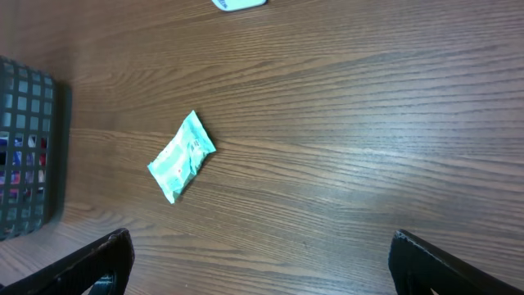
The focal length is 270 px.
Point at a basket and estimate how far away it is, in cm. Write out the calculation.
Location: (35, 103)
Edge pixels: (35, 70), (35, 230)
Apparent span = 230 - 70 = 160 px
Actual span ~ 33.5 cm
Distance from the camera = focal length * actual span / apparent span = 270 * 33.5 / 160 = 56.5 cm
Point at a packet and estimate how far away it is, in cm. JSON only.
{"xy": [173, 168], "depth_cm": 43.1}
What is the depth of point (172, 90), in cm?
47.9
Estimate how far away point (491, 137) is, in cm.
27.3
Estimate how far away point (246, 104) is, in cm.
40.8
